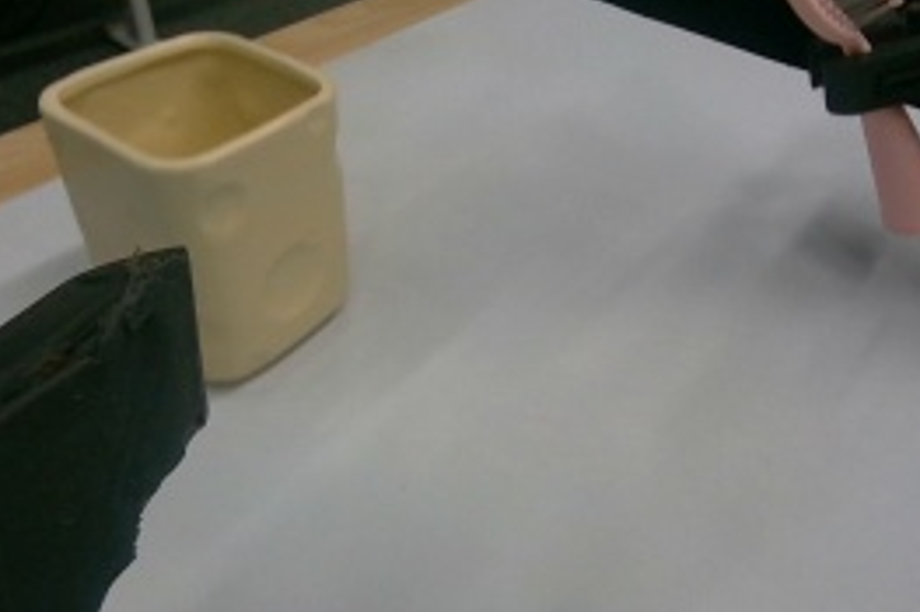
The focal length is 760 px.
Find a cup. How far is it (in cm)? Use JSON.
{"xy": [190, 124], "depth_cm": 31.9}
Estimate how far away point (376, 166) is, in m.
0.437
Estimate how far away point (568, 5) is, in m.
0.637
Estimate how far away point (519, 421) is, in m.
0.306
